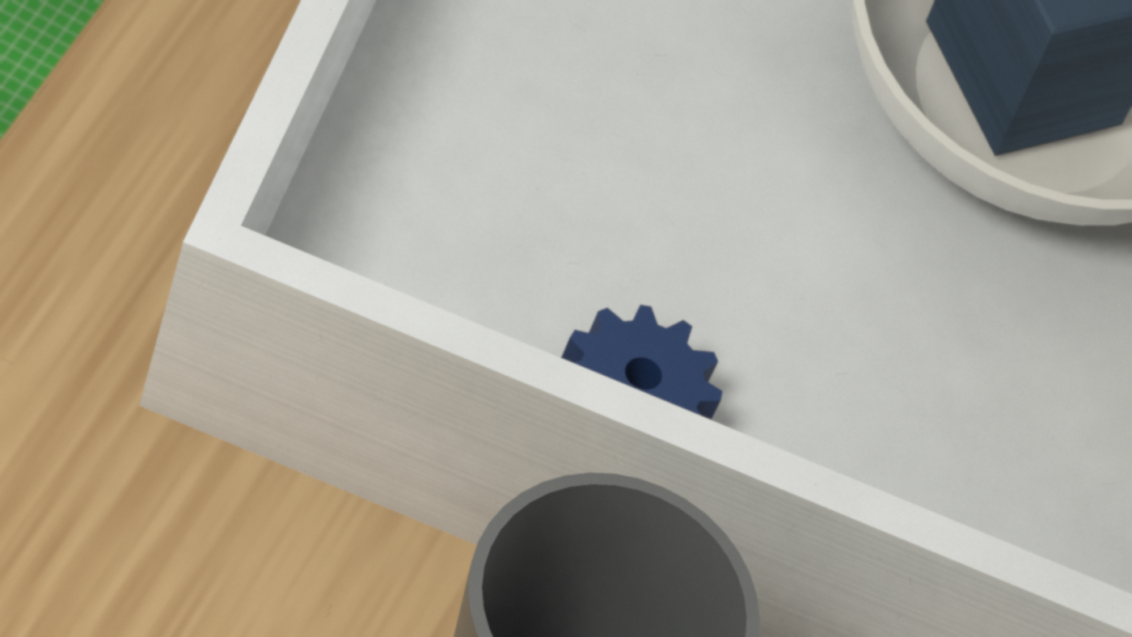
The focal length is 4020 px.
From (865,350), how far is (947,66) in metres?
0.098

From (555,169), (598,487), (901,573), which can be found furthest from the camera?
(555,169)

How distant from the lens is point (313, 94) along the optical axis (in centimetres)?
100.8

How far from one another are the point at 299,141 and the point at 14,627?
148 mm

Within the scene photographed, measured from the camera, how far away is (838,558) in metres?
0.962

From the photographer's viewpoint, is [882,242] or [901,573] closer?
[901,573]

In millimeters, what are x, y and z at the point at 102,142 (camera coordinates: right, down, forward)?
(-121, -46, 1048)

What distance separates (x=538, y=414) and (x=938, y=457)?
0.142 metres

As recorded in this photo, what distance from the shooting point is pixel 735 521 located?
0.964 meters

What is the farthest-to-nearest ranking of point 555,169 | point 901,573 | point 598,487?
1. point 555,169
2. point 901,573
3. point 598,487

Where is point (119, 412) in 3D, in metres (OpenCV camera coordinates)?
(-0.112, 0.024, 1.005)

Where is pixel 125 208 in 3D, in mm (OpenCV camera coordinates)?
(-114, -28, 1038)

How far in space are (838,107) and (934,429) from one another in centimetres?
10.3

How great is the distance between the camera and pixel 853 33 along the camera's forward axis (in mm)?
1121

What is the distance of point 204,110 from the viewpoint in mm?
1061

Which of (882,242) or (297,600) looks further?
(882,242)

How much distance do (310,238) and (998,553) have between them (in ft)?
0.677

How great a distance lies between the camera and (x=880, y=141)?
1.103m

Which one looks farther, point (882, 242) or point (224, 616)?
point (882, 242)

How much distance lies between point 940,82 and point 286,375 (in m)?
0.233

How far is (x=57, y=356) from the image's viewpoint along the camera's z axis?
101.0 cm

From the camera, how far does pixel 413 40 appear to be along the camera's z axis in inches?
42.72

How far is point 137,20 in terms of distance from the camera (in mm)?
1071
